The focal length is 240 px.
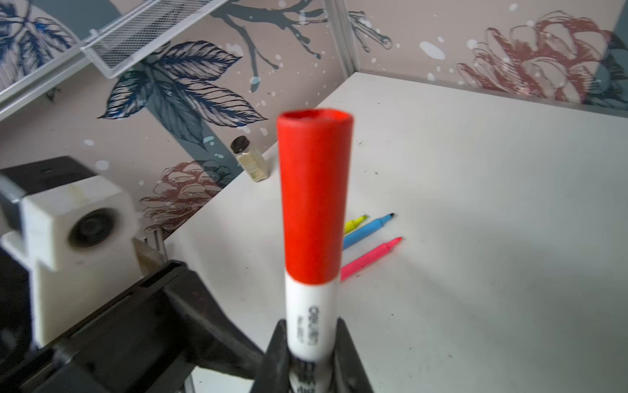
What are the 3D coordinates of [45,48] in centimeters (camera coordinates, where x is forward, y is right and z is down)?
(42.6, -48.1, -24.9)

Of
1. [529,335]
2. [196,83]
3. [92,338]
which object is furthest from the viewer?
[196,83]

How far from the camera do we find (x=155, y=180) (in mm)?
612

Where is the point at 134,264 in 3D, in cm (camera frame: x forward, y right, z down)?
(15.3, -11.3, 4.0)

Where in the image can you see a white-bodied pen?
(310, 302)

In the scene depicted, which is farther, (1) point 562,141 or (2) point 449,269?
(1) point 562,141

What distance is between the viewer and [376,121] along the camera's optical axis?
56.2 centimetres

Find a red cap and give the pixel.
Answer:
(314, 196)

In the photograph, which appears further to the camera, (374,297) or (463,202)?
(463,202)

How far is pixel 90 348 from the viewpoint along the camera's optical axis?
0.399 feet

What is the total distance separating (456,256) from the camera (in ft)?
1.092

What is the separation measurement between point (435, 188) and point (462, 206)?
0.049m

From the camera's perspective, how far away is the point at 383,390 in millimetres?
282

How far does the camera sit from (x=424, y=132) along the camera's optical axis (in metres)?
0.484

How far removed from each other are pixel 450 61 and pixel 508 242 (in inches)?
16.00

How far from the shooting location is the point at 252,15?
1.908 ft

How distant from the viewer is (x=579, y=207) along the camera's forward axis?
0.310 metres

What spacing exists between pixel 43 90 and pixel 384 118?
650mm

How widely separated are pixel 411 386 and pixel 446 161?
0.319 metres
